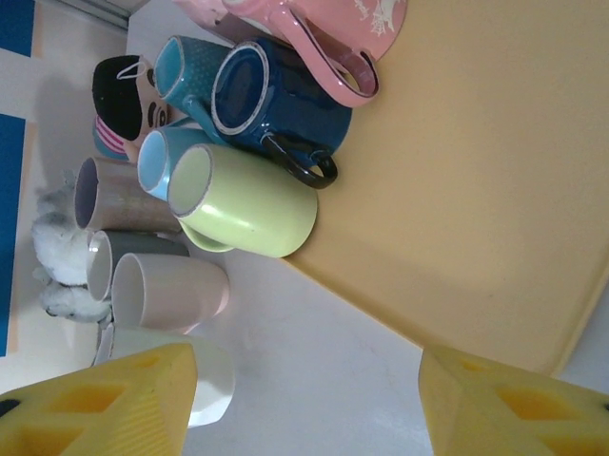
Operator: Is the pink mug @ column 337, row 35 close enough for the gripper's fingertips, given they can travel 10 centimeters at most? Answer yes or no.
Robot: no
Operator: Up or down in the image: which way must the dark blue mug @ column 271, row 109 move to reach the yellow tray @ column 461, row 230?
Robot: down
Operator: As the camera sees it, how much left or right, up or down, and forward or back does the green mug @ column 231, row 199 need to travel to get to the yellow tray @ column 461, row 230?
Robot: right 15.5 centimeters, down 2.2 centimeters, back 2.6 centimeters
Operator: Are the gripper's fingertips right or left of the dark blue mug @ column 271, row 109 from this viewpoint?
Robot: right
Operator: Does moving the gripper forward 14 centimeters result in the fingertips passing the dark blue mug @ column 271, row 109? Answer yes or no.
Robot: no
